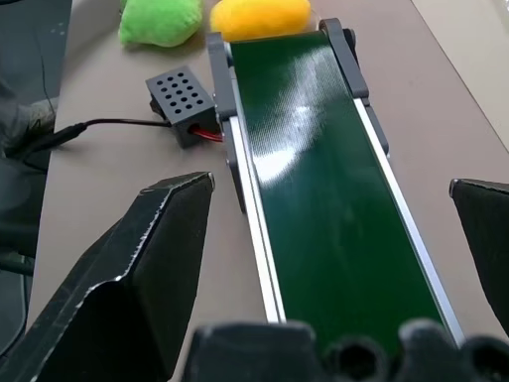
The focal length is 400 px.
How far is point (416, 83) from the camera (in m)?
0.374
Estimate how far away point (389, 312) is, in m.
0.184
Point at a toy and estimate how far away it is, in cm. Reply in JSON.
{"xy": [162, 2], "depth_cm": 36.4}
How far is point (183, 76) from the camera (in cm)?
32.9
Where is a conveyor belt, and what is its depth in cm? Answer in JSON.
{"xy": [351, 280], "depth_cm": 19.3}
